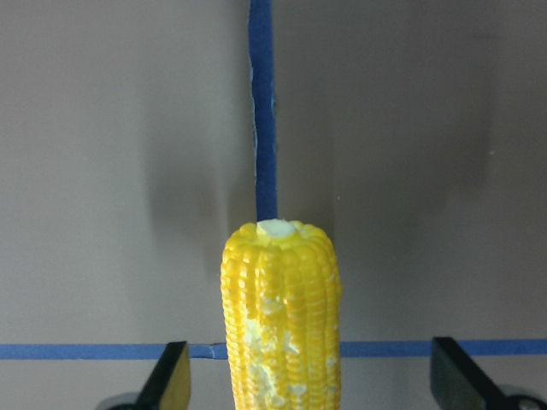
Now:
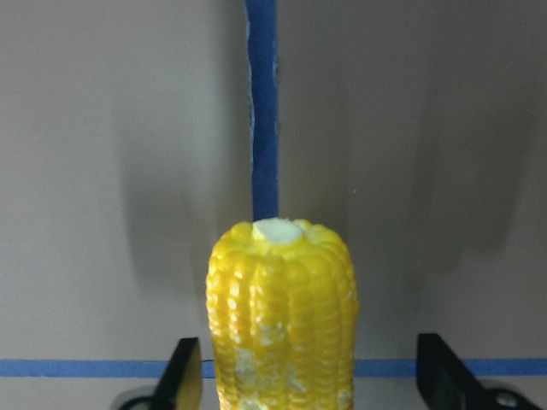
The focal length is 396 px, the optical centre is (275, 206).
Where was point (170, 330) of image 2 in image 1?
[187, 316]
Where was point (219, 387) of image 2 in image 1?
[230, 357]
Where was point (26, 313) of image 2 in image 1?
[69, 303]
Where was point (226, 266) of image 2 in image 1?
[237, 254]
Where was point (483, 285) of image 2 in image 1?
[447, 275]
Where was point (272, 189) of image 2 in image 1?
[272, 197]
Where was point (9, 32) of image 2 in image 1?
[67, 77]
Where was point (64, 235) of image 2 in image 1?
[103, 236]
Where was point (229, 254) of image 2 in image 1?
[238, 246]
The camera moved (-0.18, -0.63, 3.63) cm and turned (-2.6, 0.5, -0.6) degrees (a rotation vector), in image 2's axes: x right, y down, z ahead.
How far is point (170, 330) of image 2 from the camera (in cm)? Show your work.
Match in image 1: (187, 316)
Lens distortion: small
Without the rotation = (187, 316) rotated by (2.6, -0.5, 0.6) degrees = (183, 296)
Shift in y = 296 − 330 = -34 px
Pixels from centre = 296 − 206 = 90 px
Depth = (focal length × move down − pixels from centre × move ahead) / shift = (396 × (-0.63) − 90 × 3.63) / (-34) = (-249.48 − 326.7) / (-34) = -576.18 / (-34) = 16.9 cm
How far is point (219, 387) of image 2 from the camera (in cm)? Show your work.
Match in image 1: (230, 357)
Lens distortion: small
Without the rotation = (230, 357) rotated by (2.6, -0.5, 0.6) degrees = (226, 336)
Shift in y = 336 − 387 = -51 px
Pixels from centre = 336 − 206 = 130 px
Depth = (focal length × move down − pixels from centre × move ahead) / shift = (396 × (-0.63) − 130 × 3.63) / (-51) = (-249.48 − 471.9) / (-51) = -721.38 / (-51) = 14.1 cm
